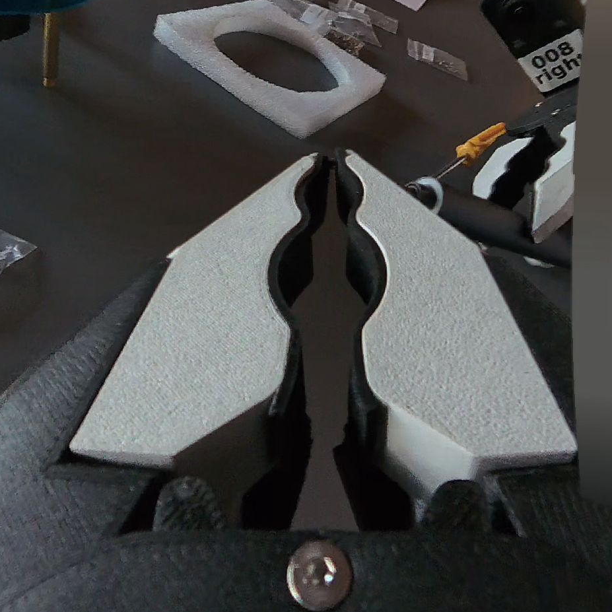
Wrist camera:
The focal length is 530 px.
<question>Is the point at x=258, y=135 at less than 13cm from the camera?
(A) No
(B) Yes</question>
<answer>A</answer>
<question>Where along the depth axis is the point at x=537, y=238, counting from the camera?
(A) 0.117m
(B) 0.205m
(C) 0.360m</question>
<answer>B</answer>
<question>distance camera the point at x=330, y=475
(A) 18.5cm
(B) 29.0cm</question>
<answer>A</answer>
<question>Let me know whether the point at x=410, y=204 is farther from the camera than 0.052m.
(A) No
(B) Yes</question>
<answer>B</answer>
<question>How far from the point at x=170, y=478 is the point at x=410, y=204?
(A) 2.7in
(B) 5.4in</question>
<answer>A</answer>
